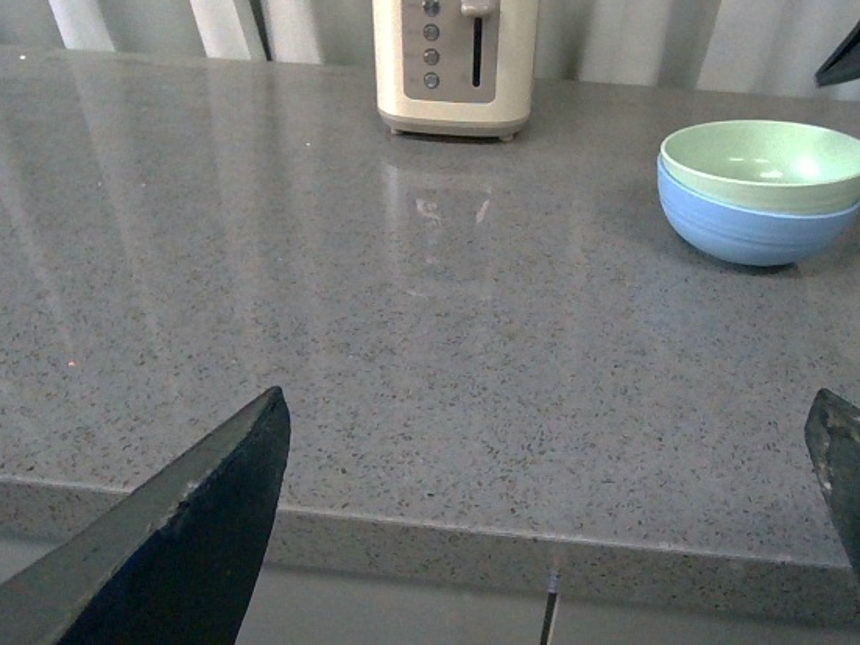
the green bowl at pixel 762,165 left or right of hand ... right
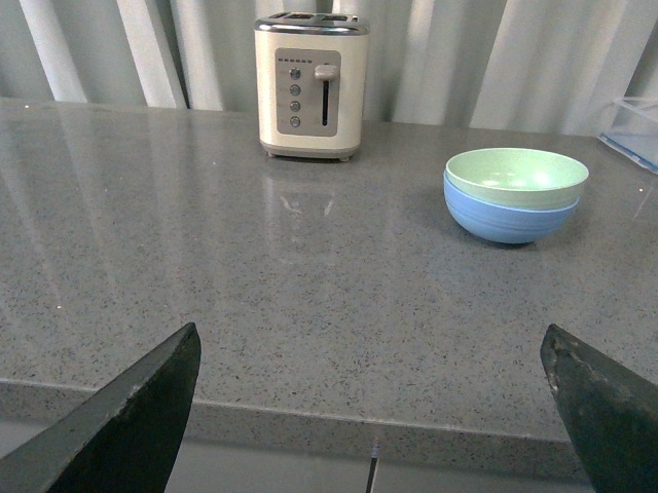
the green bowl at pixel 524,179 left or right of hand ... right
